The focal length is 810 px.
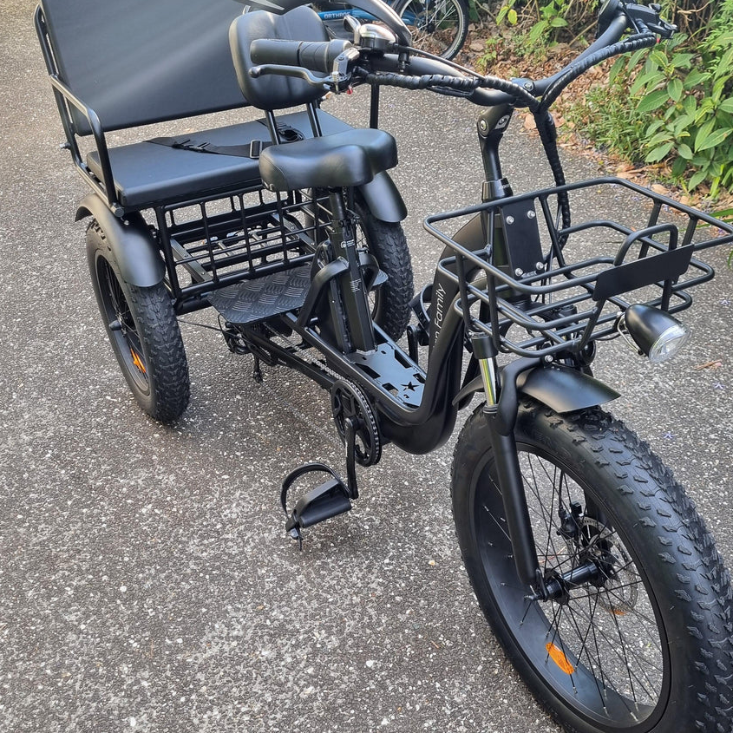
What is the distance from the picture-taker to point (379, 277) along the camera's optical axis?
8.07 feet

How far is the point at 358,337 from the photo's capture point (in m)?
2.37

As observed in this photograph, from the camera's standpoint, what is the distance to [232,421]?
2898 mm

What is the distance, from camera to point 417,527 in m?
2.42

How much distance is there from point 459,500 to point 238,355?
1.61 metres

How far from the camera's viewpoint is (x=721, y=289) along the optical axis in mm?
3452

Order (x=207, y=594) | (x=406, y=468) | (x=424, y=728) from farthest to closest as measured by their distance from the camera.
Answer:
(x=406, y=468), (x=207, y=594), (x=424, y=728)

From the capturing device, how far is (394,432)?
2205mm

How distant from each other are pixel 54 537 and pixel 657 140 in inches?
136

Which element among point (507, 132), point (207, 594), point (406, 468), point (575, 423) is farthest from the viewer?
point (507, 132)

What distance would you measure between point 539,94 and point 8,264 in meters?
3.17

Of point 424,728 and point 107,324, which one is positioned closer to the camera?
point 424,728

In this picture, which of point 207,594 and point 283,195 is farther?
point 283,195

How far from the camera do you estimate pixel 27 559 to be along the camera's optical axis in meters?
2.39

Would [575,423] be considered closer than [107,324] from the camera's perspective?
Yes

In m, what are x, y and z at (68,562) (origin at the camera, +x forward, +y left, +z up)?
(2.38, 0.88, -0.58)

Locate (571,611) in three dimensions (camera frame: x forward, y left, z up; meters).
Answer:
(2.01, -0.52, -0.62)

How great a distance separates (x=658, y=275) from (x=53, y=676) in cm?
174

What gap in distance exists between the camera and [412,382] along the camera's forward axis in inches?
89.4

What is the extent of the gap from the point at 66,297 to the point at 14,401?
2.61 feet

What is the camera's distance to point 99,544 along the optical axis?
244 cm

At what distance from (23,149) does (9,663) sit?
4.00 metres

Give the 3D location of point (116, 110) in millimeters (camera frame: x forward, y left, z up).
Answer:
(2866, 876, 897)
